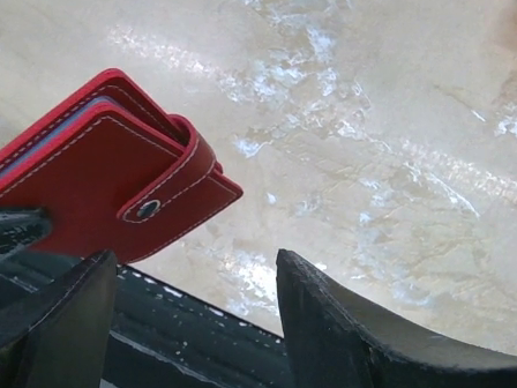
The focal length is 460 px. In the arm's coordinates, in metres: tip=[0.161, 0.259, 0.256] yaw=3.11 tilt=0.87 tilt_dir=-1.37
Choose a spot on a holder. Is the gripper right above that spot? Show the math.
Holder: pixel (98, 178)
Going straight down, the gripper lands at: (273, 216)
Gap right in the image ≈ -0.029 m
Gap up in the image ≈ 0.027 m
Image right, in the arm's axes = (cos(yaw), sin(yaw)) = (cos(3.11), sin(3.11)) = (-1.000, 0.032)
Image up, in the arm's axes = (-sin(yaw), cos(yaw)) = (-0.032, -1.000)
Move = gap right · image right + gap up · image up = -0.029 · (-1.000, 0.032) + 0.027 · (-0.032, -1.000) = (0.028, -0.028) m
Target = tip + move = (0.161, 0.259) + (0.028, -0.028) = (0.189, 0.231) m
Length of the move = √(0.028² + (-0.028)²) = 0.040 m
Lined up (within 0.02 m)? 0.040 ≥ 0.02, so no
